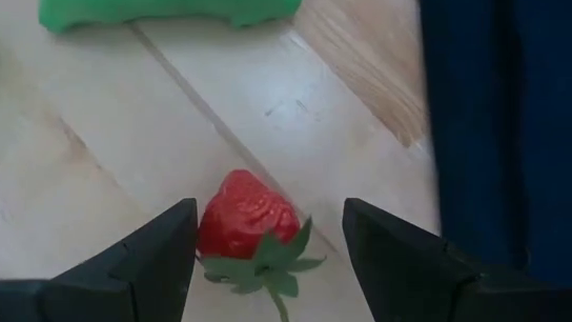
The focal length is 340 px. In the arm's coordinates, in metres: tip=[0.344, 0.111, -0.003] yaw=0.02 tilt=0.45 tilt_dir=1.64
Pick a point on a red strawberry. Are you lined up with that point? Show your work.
Red strawberry: pixel (245, 217)
Where the gripper would land: (272, 211)
Offset right in the image ~ -0.008 m
Offset up in the image ~ -0.002 m
Image right, in the arm's axes = (cos(yaw), sin(yaw)) = (cos(0.02), sin(0.02)) = (1.000, 0.020)
Image up, in the arm's axes = (-sin(yaw), cos(yaw)) = (-0.020, 1.000)
Move = offset right * image right + offset up * image up = -0.008 * (1.000, 0.020) + (-0.002) * (-0.020, 1.000) = (-0.008, -0.002) m
New position = tip + move = (0.344, 0.111) + (-0.008, -0.002) = (0.336, 0.109) m
Distance to move = sqrt((-0.008)**2 + (-0.002)**2) = 0.008 m
Lined up (within 0.02 m)? 0.008 < 0.02, so yes
